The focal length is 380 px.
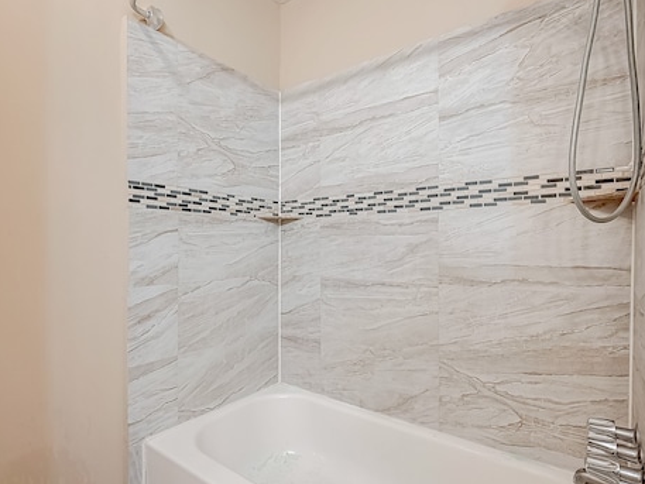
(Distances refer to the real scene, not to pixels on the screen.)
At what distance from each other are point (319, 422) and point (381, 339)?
492 mm

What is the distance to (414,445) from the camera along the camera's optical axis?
55.3 inches

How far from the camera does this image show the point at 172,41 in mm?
1408

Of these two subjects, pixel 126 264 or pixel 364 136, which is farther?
pixel 364 136

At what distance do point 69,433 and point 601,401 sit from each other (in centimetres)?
162

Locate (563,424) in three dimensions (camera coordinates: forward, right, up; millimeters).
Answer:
(1182, 762, -574)

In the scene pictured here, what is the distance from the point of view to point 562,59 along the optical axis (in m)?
1.18

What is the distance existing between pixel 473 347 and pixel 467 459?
0.38 metres

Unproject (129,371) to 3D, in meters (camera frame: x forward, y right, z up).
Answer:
(1.30, -0.66, -0.45)

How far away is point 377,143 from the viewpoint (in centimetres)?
156

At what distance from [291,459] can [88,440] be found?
0.83 meters

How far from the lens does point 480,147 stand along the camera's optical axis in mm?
1318

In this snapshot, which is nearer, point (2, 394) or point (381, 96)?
point (2, 394)

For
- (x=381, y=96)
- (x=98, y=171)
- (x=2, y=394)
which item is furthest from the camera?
(x=381, y=96)

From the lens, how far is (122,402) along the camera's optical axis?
1.30 metres

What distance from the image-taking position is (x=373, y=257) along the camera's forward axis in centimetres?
157

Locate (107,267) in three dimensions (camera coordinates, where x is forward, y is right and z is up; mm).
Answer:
(1252, -710, -83)

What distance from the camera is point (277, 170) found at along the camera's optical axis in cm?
186

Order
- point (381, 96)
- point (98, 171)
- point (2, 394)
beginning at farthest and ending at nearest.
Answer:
1. point (381, 96)
2. point (98, 171)
3. point (2, 394)

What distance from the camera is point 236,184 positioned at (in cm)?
166

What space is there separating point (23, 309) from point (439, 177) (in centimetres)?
139

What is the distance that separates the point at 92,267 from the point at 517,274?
1390mm

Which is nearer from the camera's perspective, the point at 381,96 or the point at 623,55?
the point at 623,55
